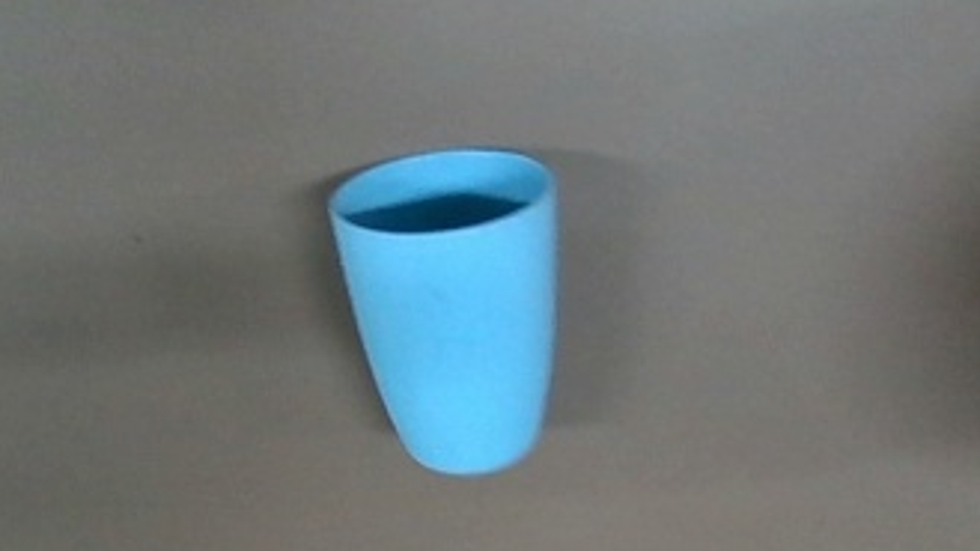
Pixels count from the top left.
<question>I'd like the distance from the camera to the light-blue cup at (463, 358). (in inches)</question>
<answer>around 15.9 inches</answer>
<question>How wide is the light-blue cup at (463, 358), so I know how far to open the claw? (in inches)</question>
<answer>around 2.8 inches</answer>
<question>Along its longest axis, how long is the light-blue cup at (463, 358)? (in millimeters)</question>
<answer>around 121 millimeters</answer>
